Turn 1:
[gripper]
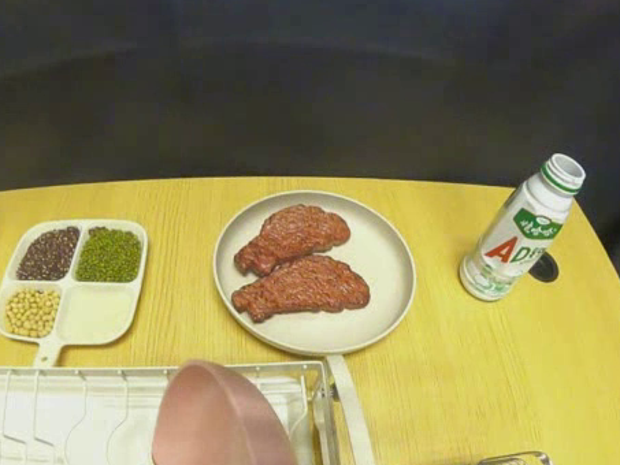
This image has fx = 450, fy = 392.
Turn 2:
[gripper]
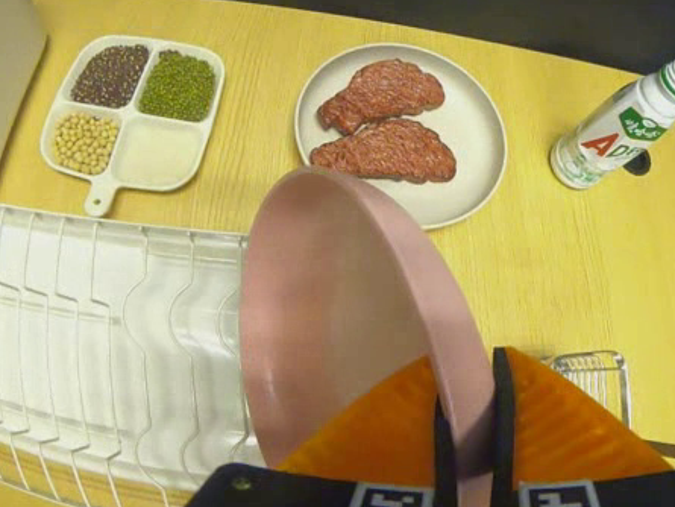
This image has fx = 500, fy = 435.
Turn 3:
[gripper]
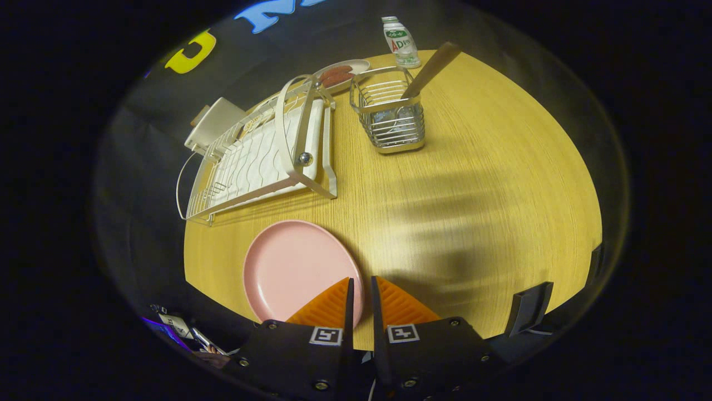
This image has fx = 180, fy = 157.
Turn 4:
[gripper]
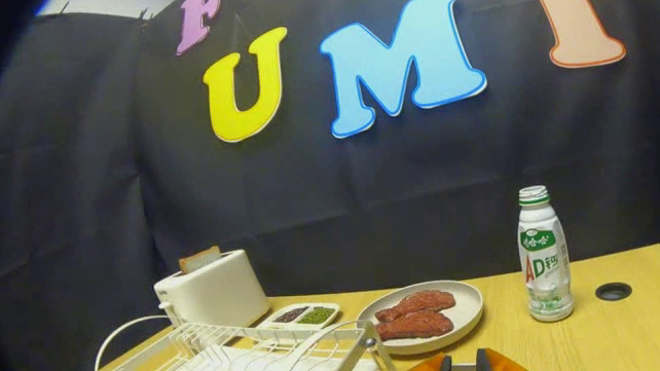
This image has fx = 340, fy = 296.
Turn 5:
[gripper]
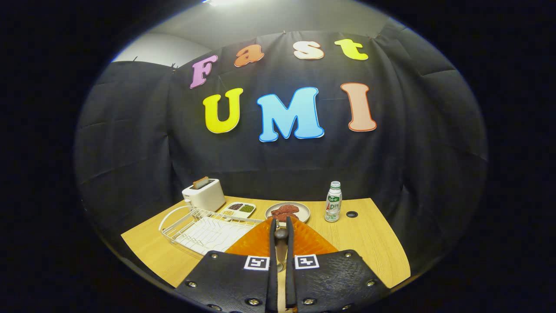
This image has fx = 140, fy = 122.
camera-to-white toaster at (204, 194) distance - 0.583 m
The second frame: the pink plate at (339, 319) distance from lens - 0.233 m
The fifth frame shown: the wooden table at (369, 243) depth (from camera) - 0.330 m
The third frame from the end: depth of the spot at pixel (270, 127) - 0.367 m
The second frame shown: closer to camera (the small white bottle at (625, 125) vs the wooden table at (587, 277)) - The small white bottle
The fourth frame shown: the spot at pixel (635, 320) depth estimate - 0.231 m
